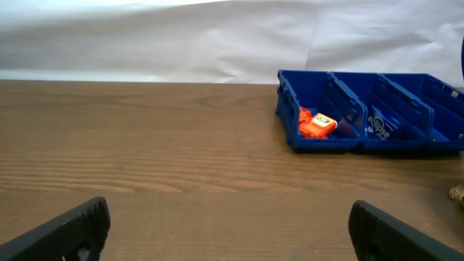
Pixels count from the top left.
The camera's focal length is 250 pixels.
What's the lateral misalignment of the tray seen at x=414, y=141 relative to the jaws? Round it. Write numbers in words.
Right by twenty-seven centimetres.

Report the distance the tray seen at x=414, y=141 lies ahead of the fingertips along the gripper's heading. Round it. Write numbers in words.
Twenty-seven centimetres.

Where does the orange candies seen at x=316, y=124 sit laterally compared with the fingertips? Round it. Write numbers in words.
Right by thirteen centimetres.

What's the approach distance from the fingertips to the orange candies seen at x=316, y=124? Round it. Write numbers in words.
Thirty centimetres.

